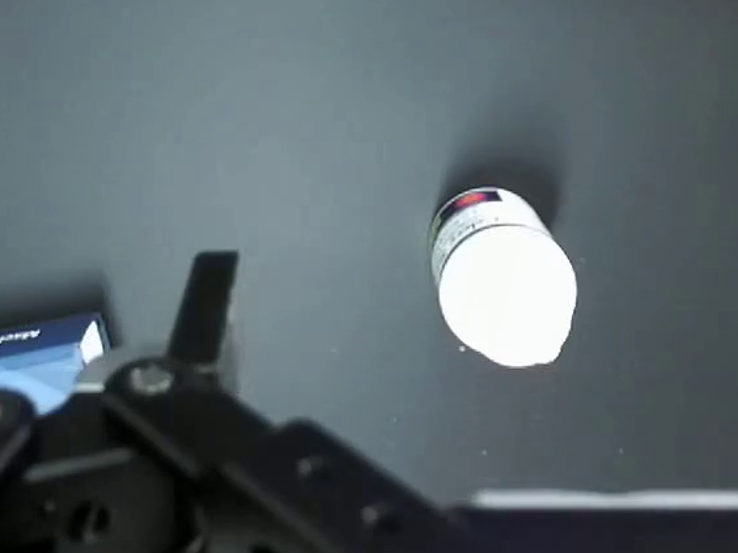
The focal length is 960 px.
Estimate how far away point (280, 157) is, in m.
0.461
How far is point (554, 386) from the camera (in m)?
0.488
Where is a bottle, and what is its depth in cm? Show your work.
Position in the image: (505, 293)
Edge pixels: (438, 290), (571, 263)
Span in the image = sqrt((571 - 438)**2 + (290 - 263)**2) = 136 px
True span ~ 5.4 cm
Distance = focal length * true span / span in the image = 960 * 5.4 / 136 = 38.1 cm
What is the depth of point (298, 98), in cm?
45.4
